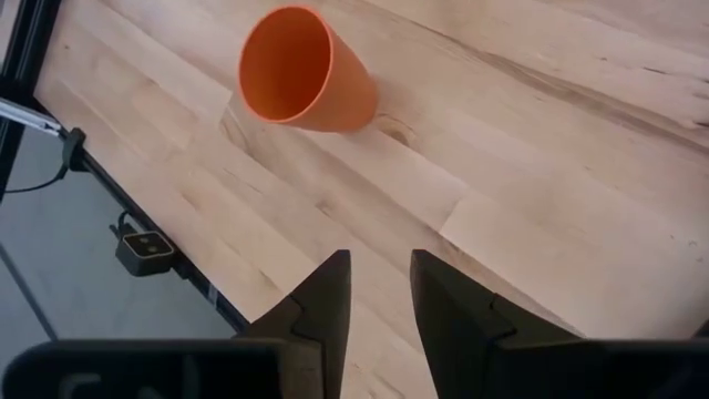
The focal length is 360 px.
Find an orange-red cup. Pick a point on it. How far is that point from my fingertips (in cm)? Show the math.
Where the fingertips would meet: pixel (384, 262), depth ≈ 10.9 cm
Orange-red cup: pixel (308, 89), depth ≈ 31.5 cm
Forward = object depth − fingertip depth = 31.5 − 10.9 = 20.6 cm
Right of the fingertips ≈ -4.7 cm
Down from the fingertips ≈ -11.8 cm
Total distance = √(forward² + right² + down²) = √(20.6² + (-4.7)² + (-11.8)²) = 24.2 cm
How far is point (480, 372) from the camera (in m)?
0.063
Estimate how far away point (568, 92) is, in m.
0.253
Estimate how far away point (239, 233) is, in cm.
39.1
